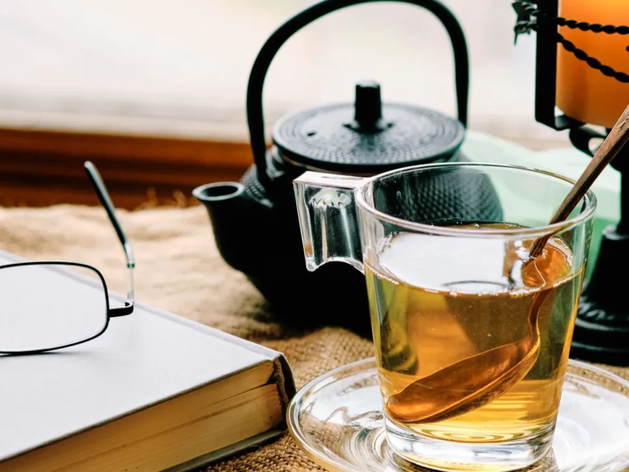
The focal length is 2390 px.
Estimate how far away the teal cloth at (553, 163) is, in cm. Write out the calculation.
Opposite edges: (467, 132), (598, 255)
Physical span ≈ 7.0 cm
Span in the image = √((598 - 467)² + (255 - 132)²) = 180 px
Distance = focal length × physical span / span in the image = 2390 × 7.0 / 180 = 92.9 cm
